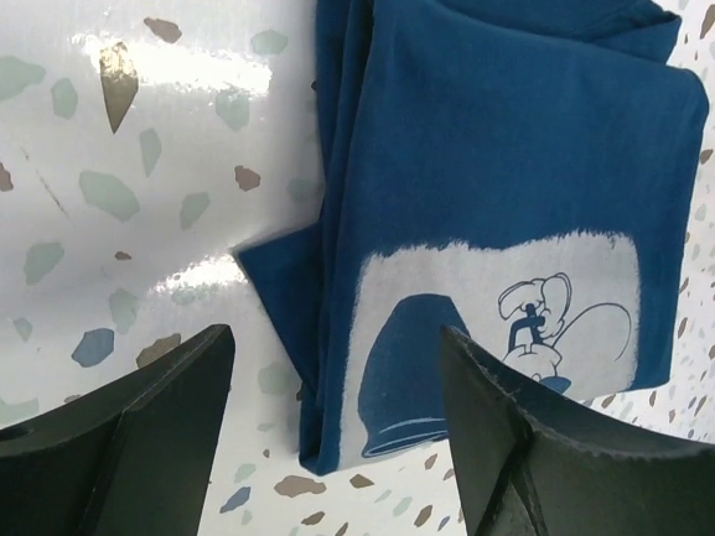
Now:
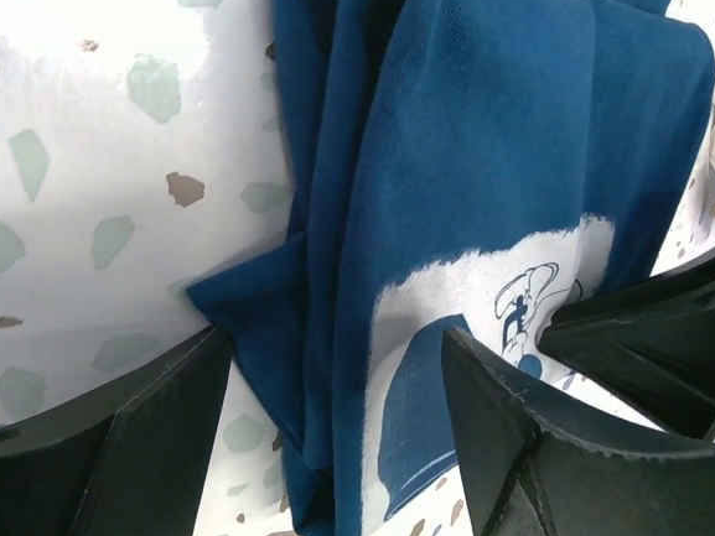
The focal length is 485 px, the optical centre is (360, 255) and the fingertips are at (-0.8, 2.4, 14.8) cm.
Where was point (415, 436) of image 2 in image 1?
[398, 391]
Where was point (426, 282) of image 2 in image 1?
[413, 261]
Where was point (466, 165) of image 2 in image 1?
[439, 165]
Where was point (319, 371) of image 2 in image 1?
[326, 326]
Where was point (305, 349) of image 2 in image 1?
[324, 309]
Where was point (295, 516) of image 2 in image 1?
[302, 450]
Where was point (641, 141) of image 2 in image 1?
[642, 164]
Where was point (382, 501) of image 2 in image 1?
[360, 437]
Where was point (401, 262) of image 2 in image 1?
[388, 238]
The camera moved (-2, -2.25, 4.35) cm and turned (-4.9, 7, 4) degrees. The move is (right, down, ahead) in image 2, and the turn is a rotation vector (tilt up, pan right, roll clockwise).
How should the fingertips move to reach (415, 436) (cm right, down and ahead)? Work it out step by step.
In image 1: (398, 391)
Lens distortion: small
Corrected for the turn = (398, 391) rotated by (4.9, -7, -4) degrees = (346, 346)
Shift in y = 346 - 436 = -90 px
Pixels from centre = 346 - 255 = 91 px
Depth = (focal length · move down - pixels from centre · move ahead) / shift = (485 · (-2.25) - 91 · 4.35) / (-90) = (-1091.25 - 395.85) / (-90) = -1487.1 / (-90) = 16.5 cm
Right of the camera = (x - centre x) · depth / focal length = (415 - 360) · 16.5 / 485 = 1.9 cm
Down from the camera = (y - centre y) · depth / focal length = (436 - 255) · 16.5 / 485 = 6.2 cm
Offset = (right, down, depth) - fingertips = (1.9, 6.2, 16.5) - (-0.8, 2.4, 14.8) = (2.7, 3.8, 1.7) cm
Would closing now pinch that exact spot? no
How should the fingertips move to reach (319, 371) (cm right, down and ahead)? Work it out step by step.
In image 1: (326, 326)
Lens distortion: small
Corrected for the turn = (326, 326) rotated by (4.9, -7, -4) degrees = (270, 289)
Shift in y = 289 - 371 = -82 px
Pixels from centre = 289 - 255 = 34 px
Depth = (focal length · move down - pixels from centre · move ahead) / shift = (485 · (-2.25) - 34 · 4.35) / (-82) = (-1091.25 - 147.9) / (-82) = -1239.15 / (-82) = 15.1 cm
Right of the camera = (x - centre x) · depth / focal length = (319 - 360) · 15.1 / 485 = -1.3 cm
Down from the camera = (y - centre y) · depth / focal length = (371 - 255) · 15.1 / 485 = 3.6 cm
Offset = (right, down, depth) - fingertips = (-1.3, 3.6, 15.1) - (-0.8, 2.4, 14.8) = (-0.5, 1.2, 0.3) cm
Would closing now pinch that exact spot? maybe
